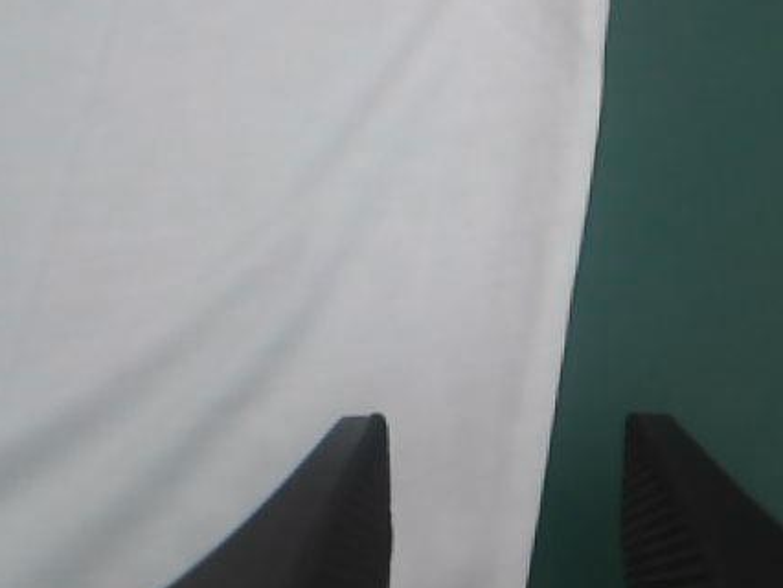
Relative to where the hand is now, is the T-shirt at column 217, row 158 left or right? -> left
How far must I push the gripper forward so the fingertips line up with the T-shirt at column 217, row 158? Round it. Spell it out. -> sixteen centimetres
